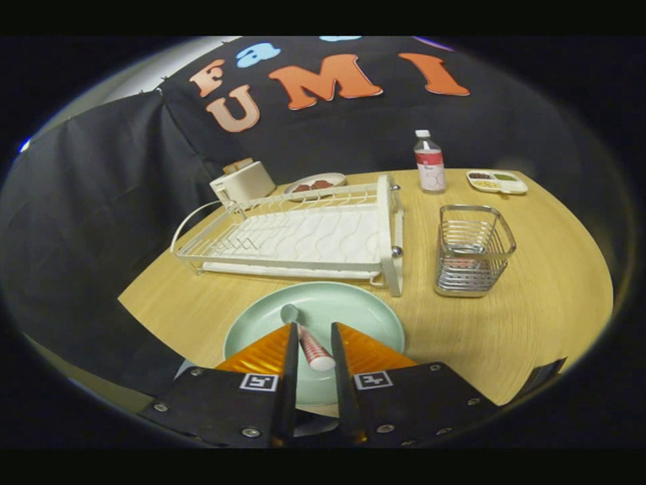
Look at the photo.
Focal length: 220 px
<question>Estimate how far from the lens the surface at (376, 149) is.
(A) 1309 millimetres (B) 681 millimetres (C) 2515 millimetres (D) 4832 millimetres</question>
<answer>B</answer>
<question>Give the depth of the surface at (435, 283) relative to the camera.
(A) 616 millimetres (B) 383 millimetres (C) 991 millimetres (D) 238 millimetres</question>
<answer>D</answer>
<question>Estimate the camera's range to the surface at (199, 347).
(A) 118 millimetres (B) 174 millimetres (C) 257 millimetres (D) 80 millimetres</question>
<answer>C</answer>
